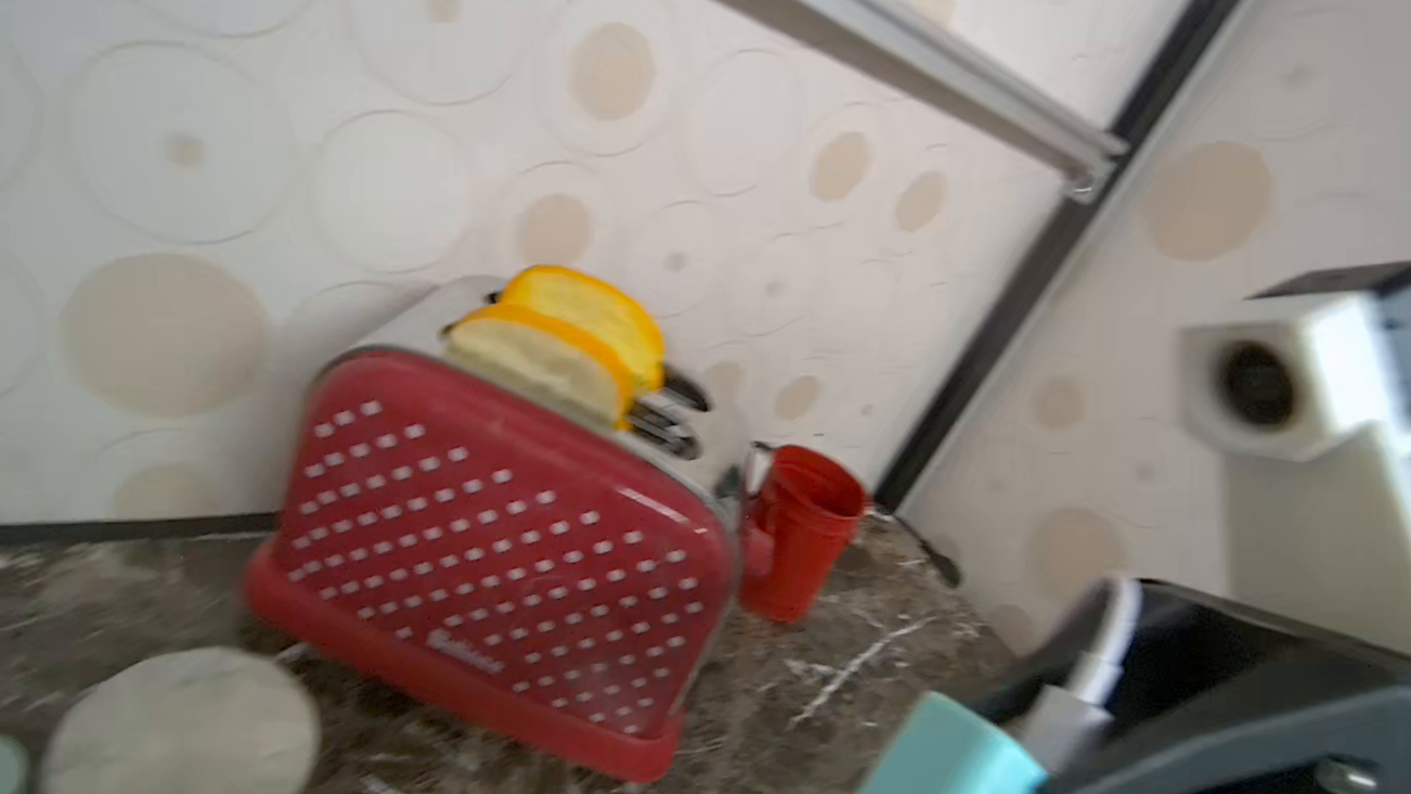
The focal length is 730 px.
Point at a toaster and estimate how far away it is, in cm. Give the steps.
Position in the image: (499, 552)
Edges: (300, 426), (731, 599)
Span in the image = sqrt((731 - 300)**2 + (599 - 426)**2) = 464 px
Actual span ~ 23.8 cm
Depth = focal length * actual span / span in the image = 730 * 23.8 / 464 = 37.4 cm
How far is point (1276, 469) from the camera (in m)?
0.18
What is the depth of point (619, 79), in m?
0.49
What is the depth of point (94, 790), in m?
0.20
